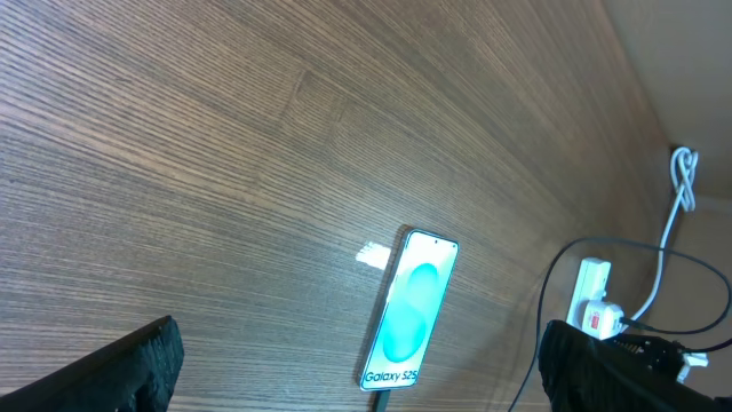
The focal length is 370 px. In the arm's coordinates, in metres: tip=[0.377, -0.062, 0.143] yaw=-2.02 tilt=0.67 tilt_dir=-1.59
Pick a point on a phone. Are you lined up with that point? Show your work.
Phone: pixel (428, 255)
Where the gripper would land if lowered straight down: (209, 220)
Error right in the picture ≈ 0.180 m
Error up in the picture ≈ -0.055 m
Picture right, in the arm's axes = (cos(yaw), sin(yaw)) = (cos(-2.02), sin(-2.02)) = (-0.434, -0.901)
Picture up, in the arm's axes = (-sin(yaw), cos(yaw)) = (0.901, -0.434)
Move = error right * picture right + error up * picture up = 0.180 * (-0.434, -0.901) + (-0.055) * (0.901, -0.434) = (-0.128, -0.138) m
New position = tip + move = (0.377, -0.062) + (-0.128, -0.138) = (0.249, -0.200) m
Distance to move = sqrt((-0.128)^2 + (-0.138)^2) = 0.188 m
Lined up (within 0.02 m)? 0.188 >= 0.02, so no
